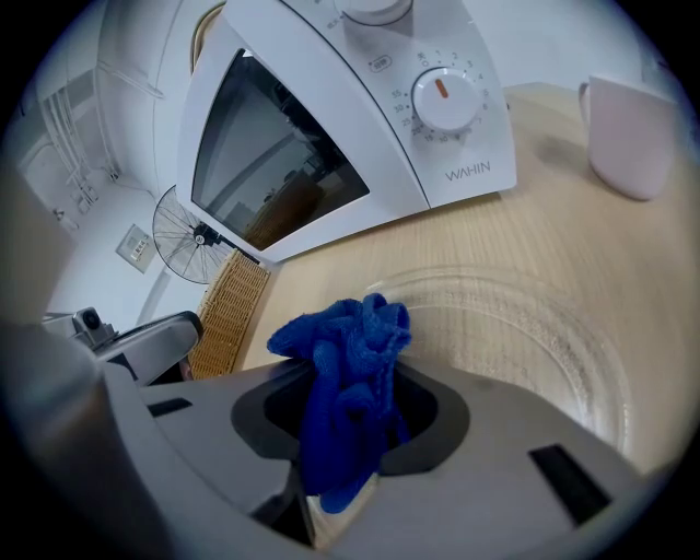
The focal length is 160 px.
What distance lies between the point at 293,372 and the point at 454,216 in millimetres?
182

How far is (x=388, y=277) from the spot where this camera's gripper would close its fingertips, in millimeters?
83

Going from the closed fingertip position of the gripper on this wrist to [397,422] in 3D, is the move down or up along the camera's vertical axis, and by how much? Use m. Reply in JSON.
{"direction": "down", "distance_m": 0.027}

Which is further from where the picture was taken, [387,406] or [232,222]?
[232,222]

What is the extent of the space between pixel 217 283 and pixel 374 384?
346 mm

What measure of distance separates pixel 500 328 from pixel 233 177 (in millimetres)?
294

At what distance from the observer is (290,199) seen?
18.0cm

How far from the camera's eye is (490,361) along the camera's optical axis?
2.84 inches

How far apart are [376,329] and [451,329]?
0.183ft

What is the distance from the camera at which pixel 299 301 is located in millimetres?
230

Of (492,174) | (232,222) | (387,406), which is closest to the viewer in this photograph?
(387,406)

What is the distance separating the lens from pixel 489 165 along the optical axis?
3.47 inches

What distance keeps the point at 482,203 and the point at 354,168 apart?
0.125 metres

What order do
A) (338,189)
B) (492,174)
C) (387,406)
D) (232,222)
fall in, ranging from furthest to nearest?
1. (232,222)
2. (338,189)
3. (492,174)
4. (387,406)

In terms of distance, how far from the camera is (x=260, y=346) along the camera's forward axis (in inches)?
9.27

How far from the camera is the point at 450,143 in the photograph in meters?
0.087

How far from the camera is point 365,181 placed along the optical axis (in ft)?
0.439

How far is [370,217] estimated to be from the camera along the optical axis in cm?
17.2

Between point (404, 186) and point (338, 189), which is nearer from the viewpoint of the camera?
point (404, 186)

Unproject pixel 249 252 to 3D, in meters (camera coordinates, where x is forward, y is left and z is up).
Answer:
(0.326, 0.220, 0.054)

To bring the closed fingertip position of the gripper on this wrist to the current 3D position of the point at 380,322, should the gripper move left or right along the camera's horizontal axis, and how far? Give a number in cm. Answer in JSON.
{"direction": "right", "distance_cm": 2.2}

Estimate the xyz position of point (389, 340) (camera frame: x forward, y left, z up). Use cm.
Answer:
(8.0, -2.0, -3.3)

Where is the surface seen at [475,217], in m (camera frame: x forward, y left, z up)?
(0.126, -0.114, 0.055)

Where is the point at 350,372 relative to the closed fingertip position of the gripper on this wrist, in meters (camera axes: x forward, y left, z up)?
(-0.027, -0.007, 0.003)

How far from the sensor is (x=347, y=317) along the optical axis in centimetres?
9.2

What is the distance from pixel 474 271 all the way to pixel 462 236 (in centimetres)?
3.7
